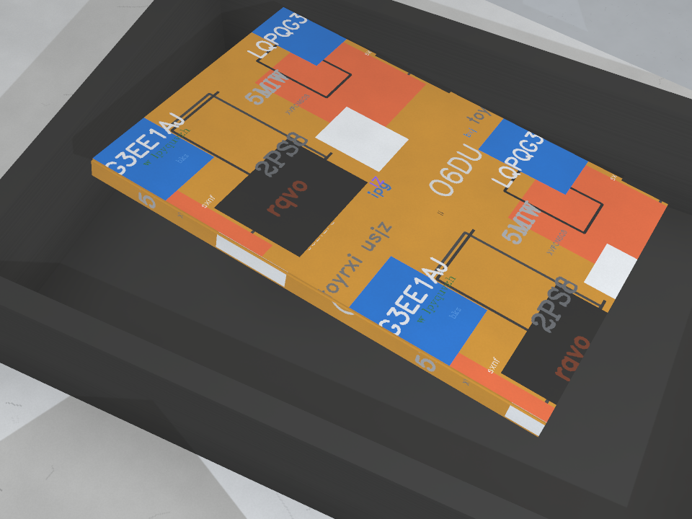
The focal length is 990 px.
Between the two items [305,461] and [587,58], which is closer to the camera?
[305,461]

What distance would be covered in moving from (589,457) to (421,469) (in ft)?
0.394

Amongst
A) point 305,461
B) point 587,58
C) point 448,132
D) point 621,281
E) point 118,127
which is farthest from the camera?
point 587,58

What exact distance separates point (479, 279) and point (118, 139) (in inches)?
7.17

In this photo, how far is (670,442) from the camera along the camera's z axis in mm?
489

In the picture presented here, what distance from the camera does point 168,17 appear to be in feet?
1.813

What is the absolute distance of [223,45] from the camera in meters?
0.633

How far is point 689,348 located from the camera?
51.9 centimetres

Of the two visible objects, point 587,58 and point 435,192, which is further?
point 587,58

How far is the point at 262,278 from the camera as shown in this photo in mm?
539

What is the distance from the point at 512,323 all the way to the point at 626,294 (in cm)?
12.8

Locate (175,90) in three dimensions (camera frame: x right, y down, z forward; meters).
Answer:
(-0.102, -0.101, 0.594)

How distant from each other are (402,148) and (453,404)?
0.131 m

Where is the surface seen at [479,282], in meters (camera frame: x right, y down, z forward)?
(0.060, 0.010, 0.448)

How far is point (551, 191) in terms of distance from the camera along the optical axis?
1.625 feet

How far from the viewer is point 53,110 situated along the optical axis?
60.9cm

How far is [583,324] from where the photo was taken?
442mm

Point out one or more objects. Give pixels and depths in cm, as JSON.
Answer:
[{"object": "book", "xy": [393, 209], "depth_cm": 47.0}]
